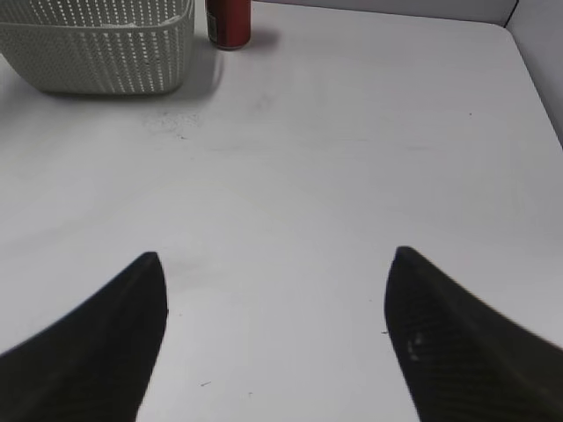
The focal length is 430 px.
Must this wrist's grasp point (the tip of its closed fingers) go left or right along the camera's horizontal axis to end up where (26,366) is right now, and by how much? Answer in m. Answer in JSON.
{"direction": "left", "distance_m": 0.040}

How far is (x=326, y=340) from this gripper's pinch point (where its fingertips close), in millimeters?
213

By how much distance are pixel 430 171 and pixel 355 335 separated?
19.3 cm

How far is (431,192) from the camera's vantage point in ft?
1.359

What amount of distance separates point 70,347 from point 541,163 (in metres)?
0.481

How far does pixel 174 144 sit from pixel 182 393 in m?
0.244

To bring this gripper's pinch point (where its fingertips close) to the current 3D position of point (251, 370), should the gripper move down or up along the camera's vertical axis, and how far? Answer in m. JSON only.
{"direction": "down", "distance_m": 0.096}

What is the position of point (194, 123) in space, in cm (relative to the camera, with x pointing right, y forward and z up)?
(-9.5, 46.4, 7.7)

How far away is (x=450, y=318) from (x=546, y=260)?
1.124 ft

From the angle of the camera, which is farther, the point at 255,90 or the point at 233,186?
the point at 255,90

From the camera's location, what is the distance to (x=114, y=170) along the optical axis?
41.6cm

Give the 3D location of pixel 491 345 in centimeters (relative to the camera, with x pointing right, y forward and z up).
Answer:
(3.6, 7.5, -2.6)

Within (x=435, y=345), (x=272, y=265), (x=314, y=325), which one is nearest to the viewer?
(x=435, y=345)

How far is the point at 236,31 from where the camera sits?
0.534 meters

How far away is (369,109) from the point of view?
492 mm

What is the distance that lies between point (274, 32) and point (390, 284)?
53.0 centimetres

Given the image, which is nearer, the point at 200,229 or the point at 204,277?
the point at 204,277

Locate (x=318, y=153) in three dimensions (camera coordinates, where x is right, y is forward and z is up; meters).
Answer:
(0.036, 0.443, 0.043)

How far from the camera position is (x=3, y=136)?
43.9 centimetres

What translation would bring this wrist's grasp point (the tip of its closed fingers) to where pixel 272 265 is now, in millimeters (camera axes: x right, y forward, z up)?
(-8, 234, -32)

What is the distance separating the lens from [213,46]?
559 millimetres

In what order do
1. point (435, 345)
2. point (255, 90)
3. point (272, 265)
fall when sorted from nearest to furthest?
point (435, 345), point (272, 265), point (255, 90)

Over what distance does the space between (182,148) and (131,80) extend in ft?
0.309

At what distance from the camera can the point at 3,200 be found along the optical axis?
38.6cm

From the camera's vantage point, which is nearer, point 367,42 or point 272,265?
point 272,265

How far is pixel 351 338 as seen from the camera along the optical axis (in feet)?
1.043

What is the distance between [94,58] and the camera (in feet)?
1.403
